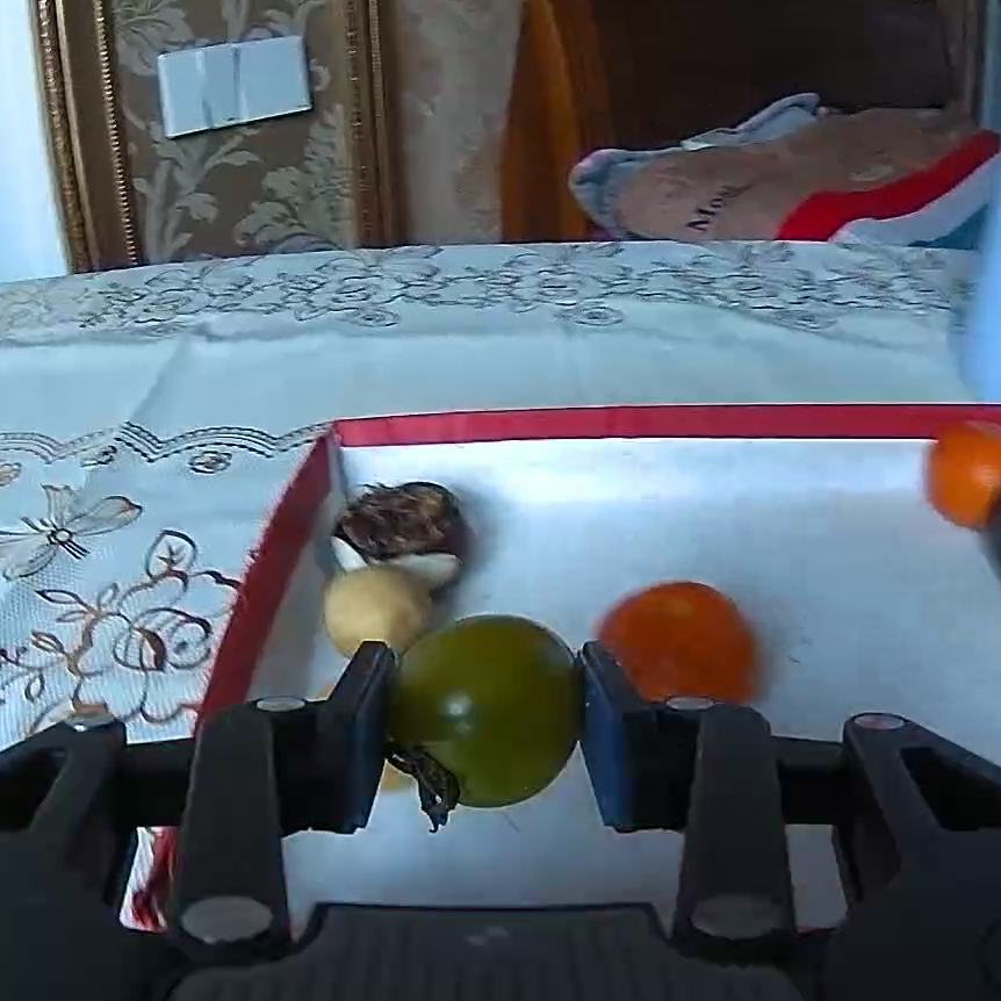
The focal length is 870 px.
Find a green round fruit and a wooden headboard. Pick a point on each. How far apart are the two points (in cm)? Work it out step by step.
Green round fruit: at (488, 711), depth: about 13.3 cm
Wooden headboard: at (679, 31), depth: about 123.8 cm
Gap across the image: about 77.4 cm
Depth gap = 123.8 - 13.3 = 110.5 cm
Total distance = sqrt(gap across the image^2 + depth gap^2) = sqrt(77.4^2 + 110.5^2) = 134.9 cm
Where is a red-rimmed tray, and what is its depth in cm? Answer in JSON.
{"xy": [726, 420], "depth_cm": 30.0}
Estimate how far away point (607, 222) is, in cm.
110.7
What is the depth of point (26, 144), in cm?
73.7
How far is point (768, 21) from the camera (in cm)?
141.7
